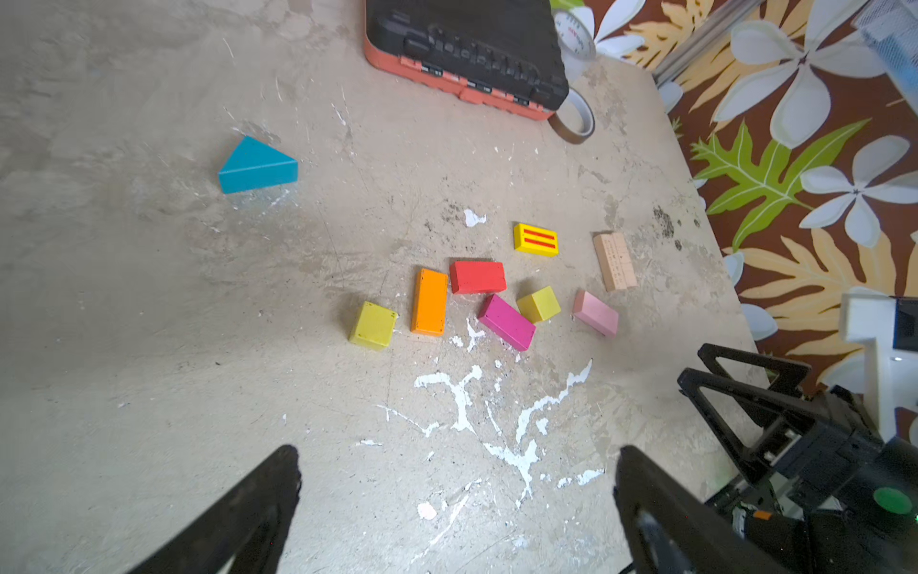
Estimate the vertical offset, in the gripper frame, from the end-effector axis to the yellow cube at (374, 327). down: 6.1 cm
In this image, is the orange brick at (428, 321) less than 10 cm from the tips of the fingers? no
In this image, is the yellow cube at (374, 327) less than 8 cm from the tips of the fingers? no
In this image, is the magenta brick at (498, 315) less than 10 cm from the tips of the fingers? no
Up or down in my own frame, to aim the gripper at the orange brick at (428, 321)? down
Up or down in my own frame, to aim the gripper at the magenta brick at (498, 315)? down
